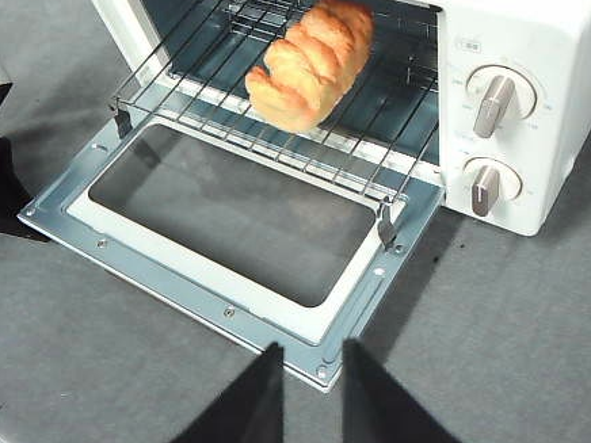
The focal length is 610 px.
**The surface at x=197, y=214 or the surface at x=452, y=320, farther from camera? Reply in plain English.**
I think the surface at x=197, y=214.

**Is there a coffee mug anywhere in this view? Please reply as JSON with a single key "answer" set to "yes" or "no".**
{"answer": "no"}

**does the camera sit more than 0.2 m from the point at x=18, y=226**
Yep

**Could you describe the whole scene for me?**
A white toaster oven sits on a dark grey surface with its door folded down, and a golden-brown piece of bread rests on its wire rack. Two control knobs are on the right side of the oven's front. The dark, blurry tips of a gripper poke in at the bottom of the view.

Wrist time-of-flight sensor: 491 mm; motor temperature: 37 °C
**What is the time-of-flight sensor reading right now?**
It reads 491 mm.

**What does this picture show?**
It shows an open white toaster oven with a twisted-looking piece of bread on its wire rack, seen from above a robot's gripper.

